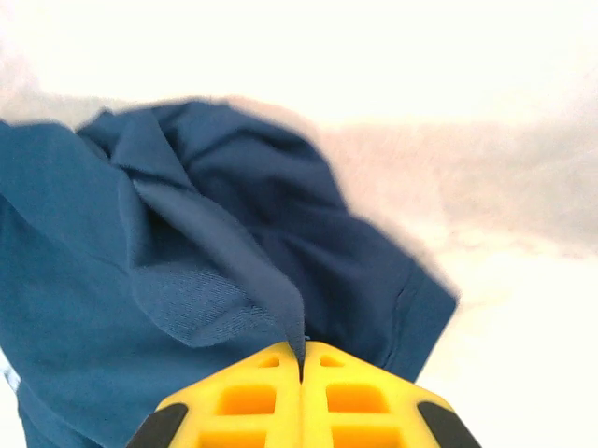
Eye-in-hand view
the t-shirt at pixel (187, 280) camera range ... 13.8 cm.
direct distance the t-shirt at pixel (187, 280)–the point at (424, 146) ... 13.2 cm.
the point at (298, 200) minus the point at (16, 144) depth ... -4.8 cm.
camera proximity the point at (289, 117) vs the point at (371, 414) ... The point at (371, 414).
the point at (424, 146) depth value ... 18.7 cm.
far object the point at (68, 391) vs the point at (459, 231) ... The point at (68, 391).
